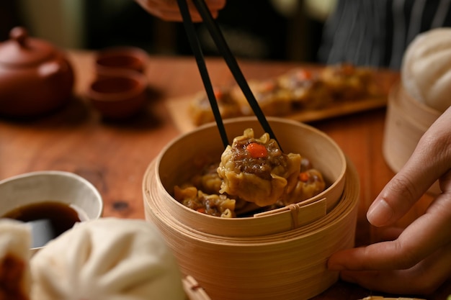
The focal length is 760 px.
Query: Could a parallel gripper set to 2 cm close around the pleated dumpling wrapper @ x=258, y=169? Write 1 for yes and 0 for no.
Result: 0
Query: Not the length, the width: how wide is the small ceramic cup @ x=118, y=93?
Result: Approx. 5.7 cm
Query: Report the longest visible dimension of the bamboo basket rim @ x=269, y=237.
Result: Approx. 13.2 cm
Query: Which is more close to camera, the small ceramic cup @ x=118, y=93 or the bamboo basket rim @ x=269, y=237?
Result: The bamboo basket rim
